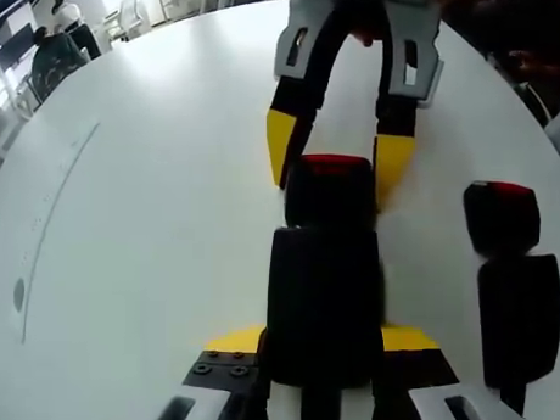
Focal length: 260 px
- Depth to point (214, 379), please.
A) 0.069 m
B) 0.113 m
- A)
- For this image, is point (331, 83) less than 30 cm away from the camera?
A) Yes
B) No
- A)
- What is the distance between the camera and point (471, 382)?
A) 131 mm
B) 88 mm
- B)
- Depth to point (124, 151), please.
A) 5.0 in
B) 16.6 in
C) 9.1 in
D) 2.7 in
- C)
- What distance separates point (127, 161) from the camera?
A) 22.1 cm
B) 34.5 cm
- A)
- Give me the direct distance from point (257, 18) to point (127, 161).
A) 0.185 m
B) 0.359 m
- B)
